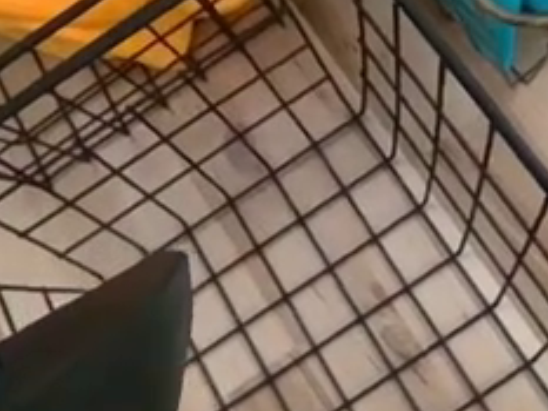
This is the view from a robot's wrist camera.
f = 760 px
1. Which one is farther, camera-wise: the point at column 107, row 275 or the point at column 48, row 351?
The point at column 107, row 275.
2. So how far away from us is the point at column 191, row 106 in this picture, in centimetres?
41.3cm.
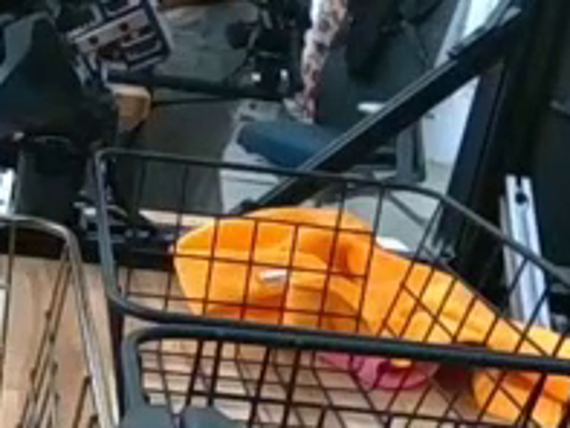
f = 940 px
3. Which one is farther, camera-wise: the point at column 308, row 316 or the point at column 389, row 67?
The point at column 389, row 67.
4. So how far away from us is the point at column 441, row 82 in this picture, in centimetres?
77.4cm.
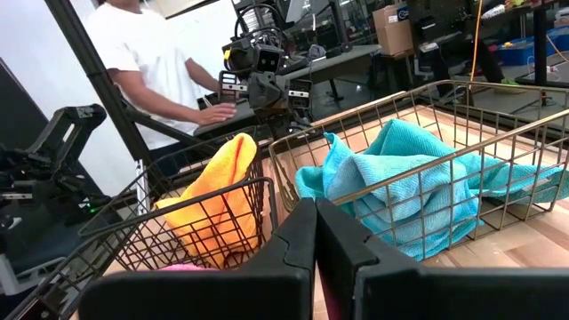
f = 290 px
5. Which one is farther, camera-wise: the point at column 525, row 198 or the point at column 294, row 233?
The point at column 525, row 198.
6. So how far away from us is the point at column 251, row 223 in this picture, in centimetres?
38.4cm.
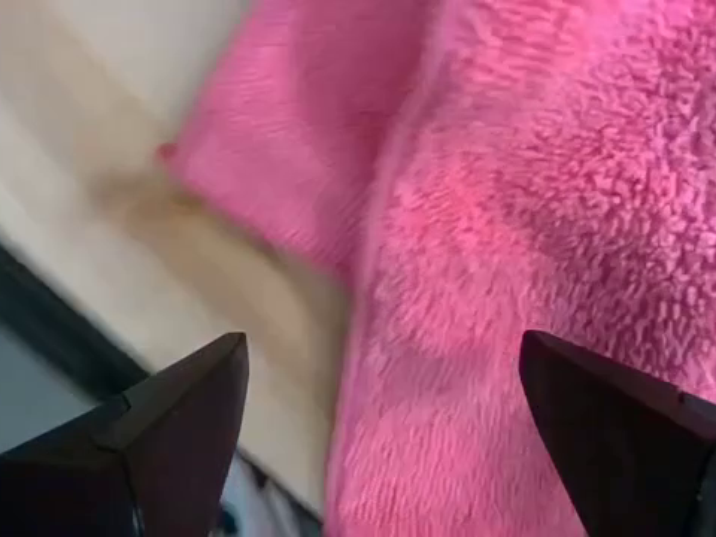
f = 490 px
7. Which one is farther, camera-wise: the point at column 710, row 424 or the point at column 455, row 223?
The point at column 455, row 223.
8. So how far away from us is the point at column 476, row 246 in this picture, in centimetres?
12.1cm.
